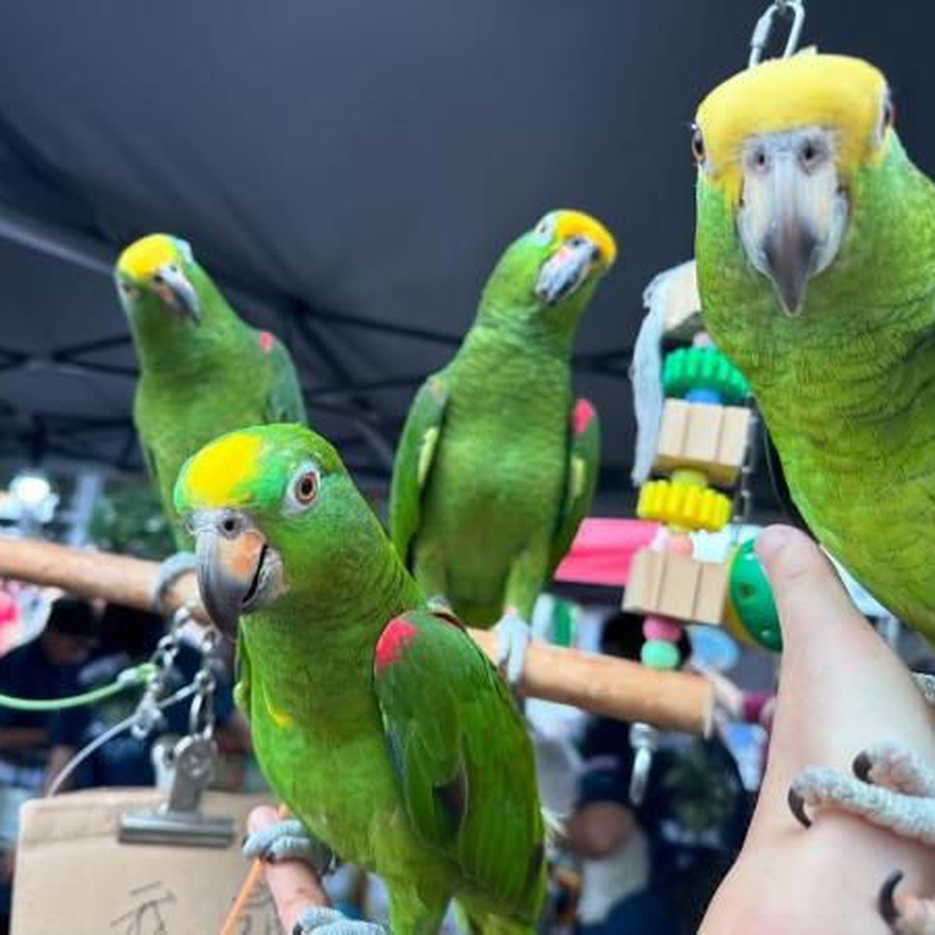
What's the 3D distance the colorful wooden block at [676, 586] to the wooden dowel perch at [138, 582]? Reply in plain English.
My estimate is 26.4 centimetres.
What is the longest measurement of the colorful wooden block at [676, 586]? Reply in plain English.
4.1 centimetres.
